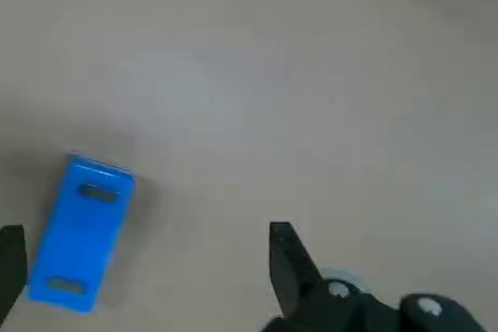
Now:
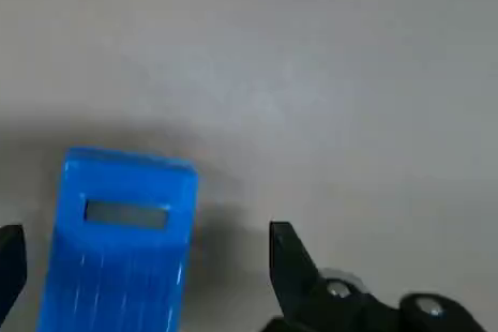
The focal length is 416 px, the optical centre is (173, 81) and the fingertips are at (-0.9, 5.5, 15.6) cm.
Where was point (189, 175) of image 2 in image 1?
[129, 179]
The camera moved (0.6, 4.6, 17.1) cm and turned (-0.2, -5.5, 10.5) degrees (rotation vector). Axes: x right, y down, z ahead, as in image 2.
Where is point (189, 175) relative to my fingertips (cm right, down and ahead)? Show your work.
Same point in image 1: (129, 179)
Lens distortion: small, but the point shifts too little to triangulate reliably
Estimated depth ≈ 15.3 cm
Right of the camera = (x − centre x) × depth / focal length = (189 − 173) × 15.3 / 416 = 0.6 cm
Down from the camera = (y − centre y) × depth / focal length = (175 − 81) × 15.3 / 416 = 3.5 cm
From the fingertips = (right, down, depth) − fingertips = (0.6, 3.5, 15.3) − (-0.9, 5.5, 15.6) = (1.5, -2.0, -0.3) cm
Would the fingertips close on that exact spot? no
